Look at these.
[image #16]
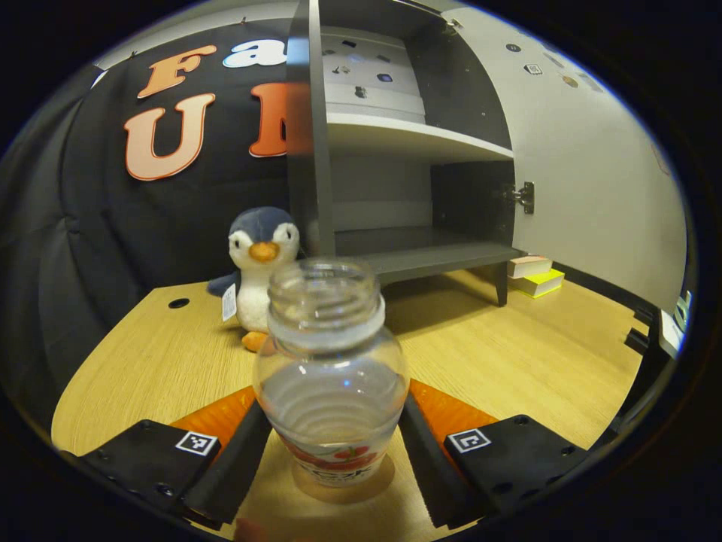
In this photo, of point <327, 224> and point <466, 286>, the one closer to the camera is point <327, 224>.
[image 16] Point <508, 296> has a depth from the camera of 459 millimetres.
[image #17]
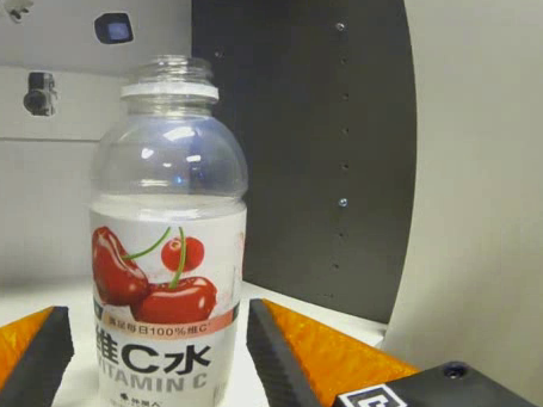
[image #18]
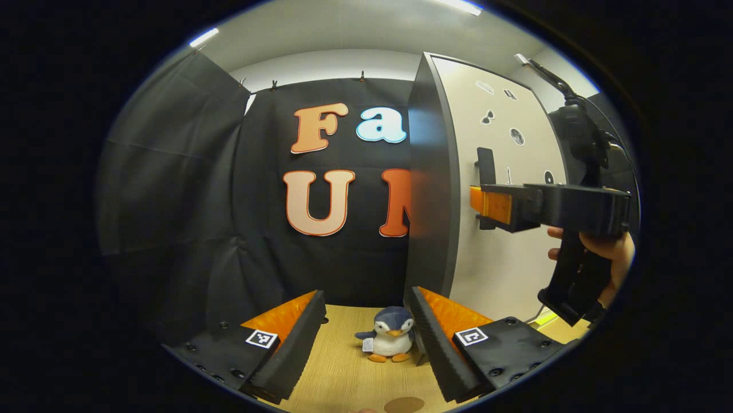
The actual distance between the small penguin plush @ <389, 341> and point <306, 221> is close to 612 millimetres.
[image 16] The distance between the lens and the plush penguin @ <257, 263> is 292 millimetres.
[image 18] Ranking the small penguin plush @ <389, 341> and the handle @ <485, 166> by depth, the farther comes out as the small penguin plush.
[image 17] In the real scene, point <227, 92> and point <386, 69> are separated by 188 millimetres, point to point.
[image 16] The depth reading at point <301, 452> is 84 millimetres.
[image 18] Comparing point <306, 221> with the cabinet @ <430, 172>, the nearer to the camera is the cabinet @ <430, 172>.
